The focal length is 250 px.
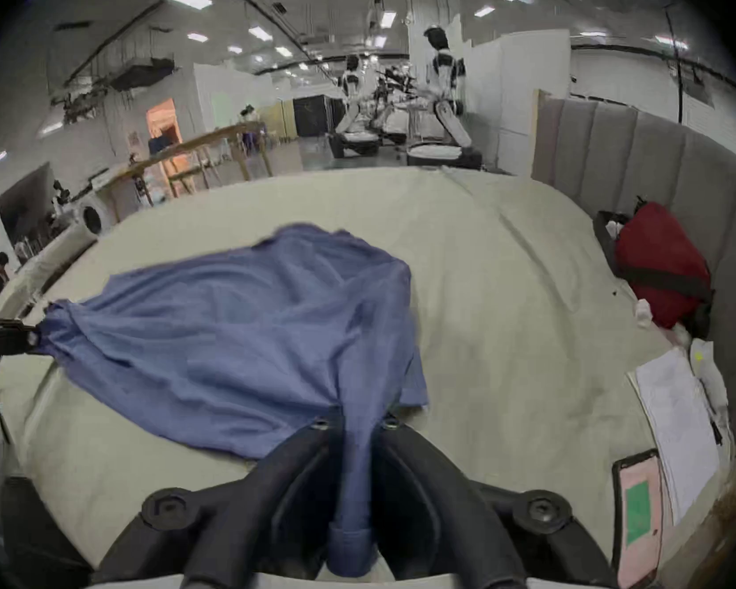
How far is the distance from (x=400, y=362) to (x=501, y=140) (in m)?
3.25

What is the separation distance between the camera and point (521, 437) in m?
0.17

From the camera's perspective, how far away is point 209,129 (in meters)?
4.81

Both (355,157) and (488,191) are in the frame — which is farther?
(355,157)

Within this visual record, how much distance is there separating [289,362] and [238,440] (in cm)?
7.0

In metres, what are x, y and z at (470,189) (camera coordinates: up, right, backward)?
(0.294, 0.290, -0.633)

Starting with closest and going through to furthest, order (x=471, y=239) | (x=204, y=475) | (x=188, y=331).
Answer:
(x=204, y=475) < (x=188, y=331) < (x=471, y=239)

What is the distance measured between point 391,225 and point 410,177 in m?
0.38

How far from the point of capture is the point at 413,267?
348 millimetres

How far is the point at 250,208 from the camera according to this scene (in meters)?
0.60

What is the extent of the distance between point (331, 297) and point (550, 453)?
243 millimetres

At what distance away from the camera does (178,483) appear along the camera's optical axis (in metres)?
0.13

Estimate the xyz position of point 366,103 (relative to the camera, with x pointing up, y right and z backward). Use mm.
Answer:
(2633, 14, -2818)

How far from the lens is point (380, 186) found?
670 millimetres

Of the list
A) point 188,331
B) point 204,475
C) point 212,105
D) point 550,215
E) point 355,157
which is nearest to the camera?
point 204,475

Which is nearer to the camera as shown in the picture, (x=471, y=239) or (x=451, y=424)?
(x=451, y=424)

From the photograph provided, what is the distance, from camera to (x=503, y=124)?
219.4cm

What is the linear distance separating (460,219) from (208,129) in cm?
738.8

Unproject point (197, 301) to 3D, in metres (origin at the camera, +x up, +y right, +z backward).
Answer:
(-0.008, -0.229, -0.287)

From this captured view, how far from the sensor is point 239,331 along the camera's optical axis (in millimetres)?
209

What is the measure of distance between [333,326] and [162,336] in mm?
236

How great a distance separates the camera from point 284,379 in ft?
0.54
